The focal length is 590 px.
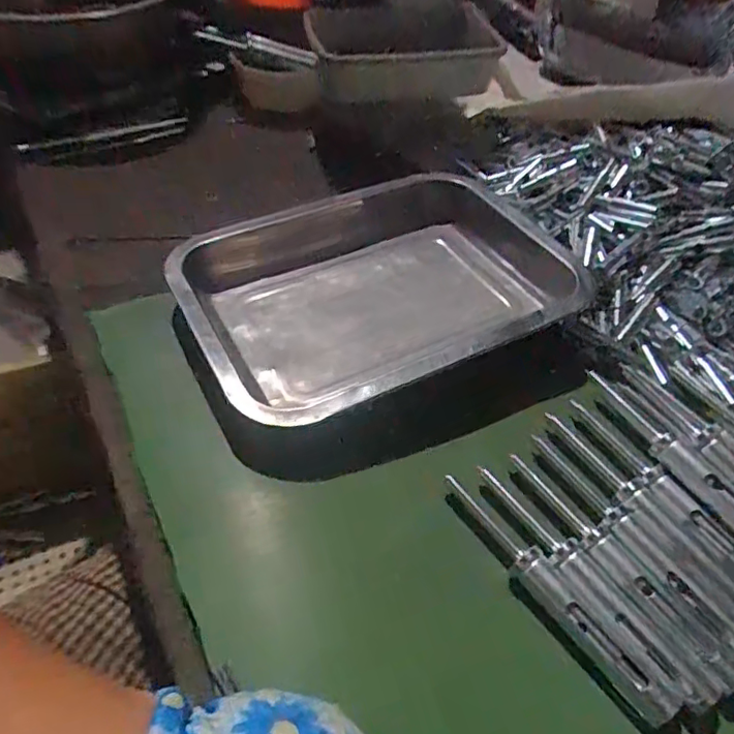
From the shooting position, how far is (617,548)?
302 millimetres

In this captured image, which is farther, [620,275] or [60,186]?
[60,186]

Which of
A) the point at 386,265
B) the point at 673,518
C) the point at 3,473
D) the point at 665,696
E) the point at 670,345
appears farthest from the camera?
the point at 3,473

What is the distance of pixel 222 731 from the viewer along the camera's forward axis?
0.629 feet

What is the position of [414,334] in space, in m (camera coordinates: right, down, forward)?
(0.033, -0.023, 0.412)

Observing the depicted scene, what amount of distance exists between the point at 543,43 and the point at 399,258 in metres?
0.385

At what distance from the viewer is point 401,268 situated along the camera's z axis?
0.458m

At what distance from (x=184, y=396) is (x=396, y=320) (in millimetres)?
185

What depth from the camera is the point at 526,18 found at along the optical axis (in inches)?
29.09

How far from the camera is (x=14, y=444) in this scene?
83.5 centimetres

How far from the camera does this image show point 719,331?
0.407 m

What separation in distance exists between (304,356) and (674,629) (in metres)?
0.255

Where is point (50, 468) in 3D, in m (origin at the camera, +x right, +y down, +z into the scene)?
(-0.466, 0.150, 0.872)

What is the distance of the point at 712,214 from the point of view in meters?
0.433

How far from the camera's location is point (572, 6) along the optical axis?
2.160 feet

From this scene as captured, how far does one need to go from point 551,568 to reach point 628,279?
23.3cm

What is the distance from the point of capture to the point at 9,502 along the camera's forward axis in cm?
87.3

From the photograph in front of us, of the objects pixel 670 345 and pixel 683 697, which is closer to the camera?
pixel 683 697

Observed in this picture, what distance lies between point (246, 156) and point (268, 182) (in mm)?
46

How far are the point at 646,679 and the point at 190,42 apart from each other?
641 millimetres

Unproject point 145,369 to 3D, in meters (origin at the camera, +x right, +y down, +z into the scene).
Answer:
(-0.171, 0.002, 0.456)

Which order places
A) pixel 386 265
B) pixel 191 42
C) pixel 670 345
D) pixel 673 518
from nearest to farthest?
pixel 673 518 < pixel 670 345 < pixel 386 265 < pixel 191 42
